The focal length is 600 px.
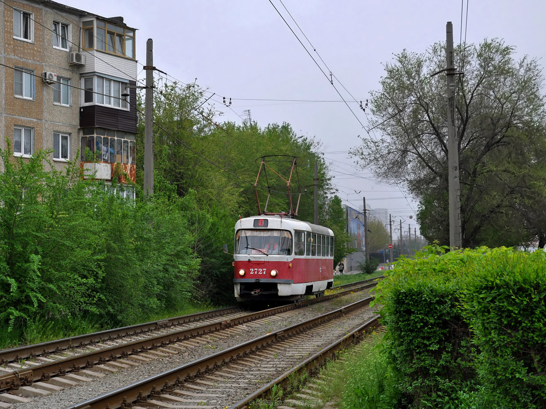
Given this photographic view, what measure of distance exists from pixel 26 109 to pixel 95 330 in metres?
19.7

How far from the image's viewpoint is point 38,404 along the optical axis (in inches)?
295

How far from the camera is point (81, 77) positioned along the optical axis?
1276 inches

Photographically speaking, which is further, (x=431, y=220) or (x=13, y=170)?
(x=431, y=220)

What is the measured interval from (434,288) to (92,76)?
2946 cm

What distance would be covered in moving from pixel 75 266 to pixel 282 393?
6.83 m

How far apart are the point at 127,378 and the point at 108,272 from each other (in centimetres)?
642

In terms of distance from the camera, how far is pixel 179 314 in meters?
17.9

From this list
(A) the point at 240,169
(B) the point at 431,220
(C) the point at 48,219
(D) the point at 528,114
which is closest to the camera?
(C) the point at 48,219

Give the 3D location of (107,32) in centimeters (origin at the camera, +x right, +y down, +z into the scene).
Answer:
(-900, -935, 3299)

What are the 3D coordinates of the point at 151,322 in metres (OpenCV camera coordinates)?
(-2.97, 2.89, 14.83)

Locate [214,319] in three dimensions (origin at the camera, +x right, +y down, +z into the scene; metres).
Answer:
(-1.66, 3.29, 17.23)

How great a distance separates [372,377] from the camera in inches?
295

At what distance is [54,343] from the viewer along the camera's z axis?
11233 millimetres

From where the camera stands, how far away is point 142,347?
11573 millimetres

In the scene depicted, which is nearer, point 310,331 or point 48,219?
point 48,219

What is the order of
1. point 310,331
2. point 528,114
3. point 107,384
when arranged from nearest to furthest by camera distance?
point 107,384, point 310,331, point 528,114

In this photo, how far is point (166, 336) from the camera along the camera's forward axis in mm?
12709

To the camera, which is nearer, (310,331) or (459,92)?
(310,331)

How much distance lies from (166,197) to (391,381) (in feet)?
45.6

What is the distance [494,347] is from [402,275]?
2640 millimetres

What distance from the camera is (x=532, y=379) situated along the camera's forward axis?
4532 millimetres

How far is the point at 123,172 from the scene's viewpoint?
1848 centimetres
